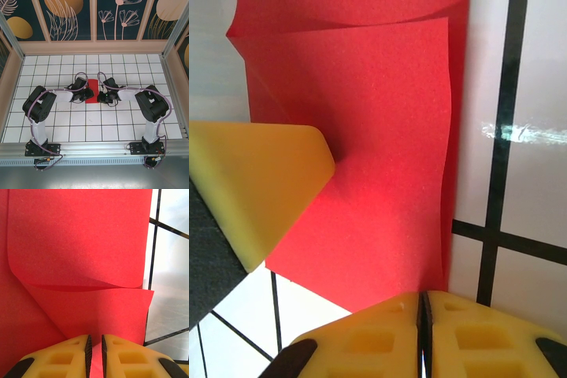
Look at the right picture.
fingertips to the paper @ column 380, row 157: Left 0.5 in, then up 1.6 in, then forward 0.6 in
